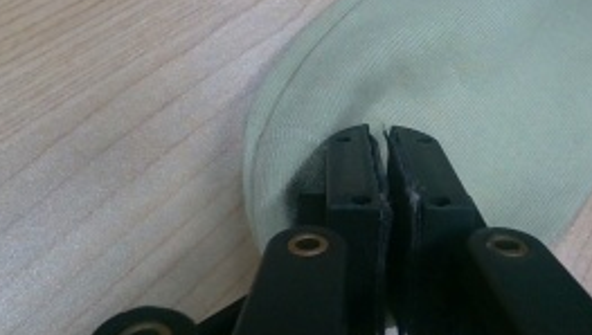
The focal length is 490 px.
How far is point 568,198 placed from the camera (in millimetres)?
110

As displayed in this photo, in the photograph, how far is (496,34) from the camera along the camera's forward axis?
4.74 inches

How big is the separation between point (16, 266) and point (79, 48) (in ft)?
0.17

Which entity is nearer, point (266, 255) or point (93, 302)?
point (266, 255)

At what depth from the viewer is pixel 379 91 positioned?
10.6 cm

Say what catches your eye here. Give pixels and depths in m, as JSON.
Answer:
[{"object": "sock", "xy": [487, 75], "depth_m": 0.116}]

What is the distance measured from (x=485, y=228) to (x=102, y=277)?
7.4 cm

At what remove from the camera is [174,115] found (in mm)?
116

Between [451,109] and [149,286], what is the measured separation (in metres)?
0.07

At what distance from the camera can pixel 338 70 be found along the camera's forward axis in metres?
0.10

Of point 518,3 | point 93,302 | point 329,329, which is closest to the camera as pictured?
point 329,329

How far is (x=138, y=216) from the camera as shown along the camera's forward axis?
0.11 meters

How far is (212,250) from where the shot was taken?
10.6 centimetres

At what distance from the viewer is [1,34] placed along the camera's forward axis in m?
0.12

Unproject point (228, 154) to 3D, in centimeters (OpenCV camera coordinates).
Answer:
(-1.5, -0.3, 11.4)

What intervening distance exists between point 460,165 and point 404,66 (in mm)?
26

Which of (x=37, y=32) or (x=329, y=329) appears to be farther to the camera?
(x=37, y=32)

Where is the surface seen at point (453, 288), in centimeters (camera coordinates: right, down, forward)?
(2.4, 1.9, 7.4)
